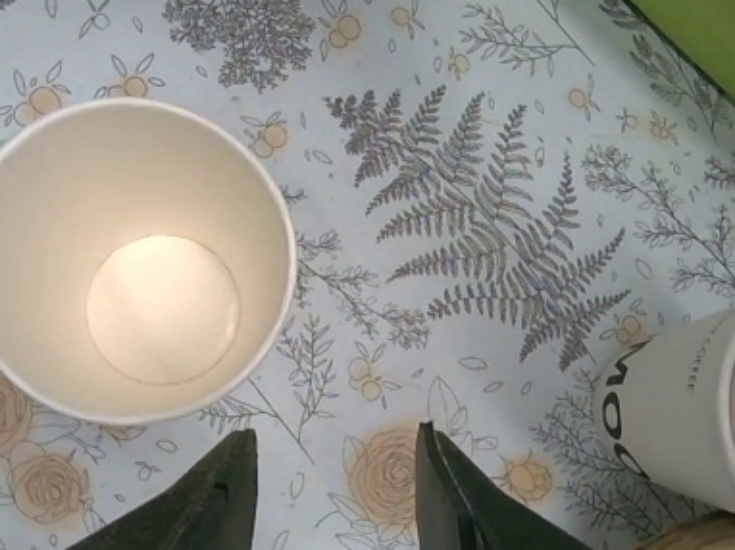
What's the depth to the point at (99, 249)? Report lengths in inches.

11.4 inches

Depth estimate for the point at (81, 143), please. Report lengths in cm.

21.7 centimetres

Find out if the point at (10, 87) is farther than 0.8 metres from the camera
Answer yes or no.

No

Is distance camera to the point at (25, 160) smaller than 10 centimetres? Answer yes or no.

No

